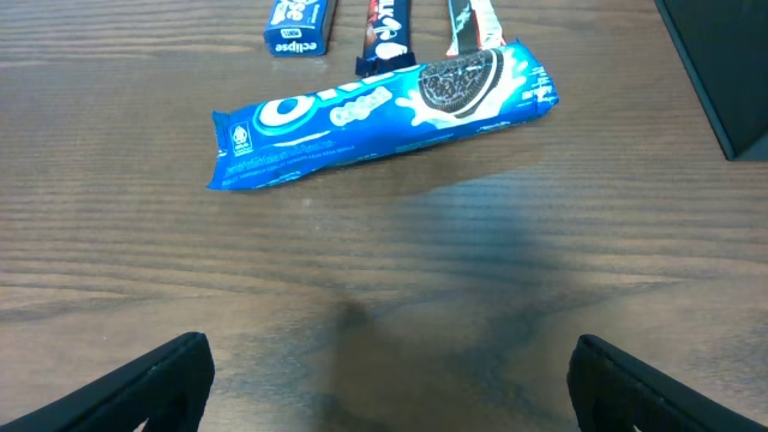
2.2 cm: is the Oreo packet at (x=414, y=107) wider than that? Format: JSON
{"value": true}
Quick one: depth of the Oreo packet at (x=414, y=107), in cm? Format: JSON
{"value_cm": 19.3}
